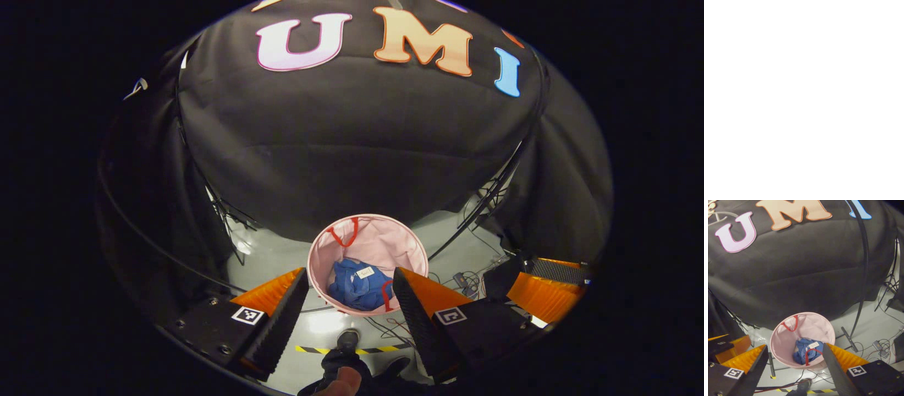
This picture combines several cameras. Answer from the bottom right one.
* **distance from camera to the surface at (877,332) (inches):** 33
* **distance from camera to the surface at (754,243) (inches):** 19
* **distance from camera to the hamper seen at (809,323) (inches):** 29
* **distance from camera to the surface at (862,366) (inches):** 3
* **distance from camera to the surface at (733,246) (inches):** 18
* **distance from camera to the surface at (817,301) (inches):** 32
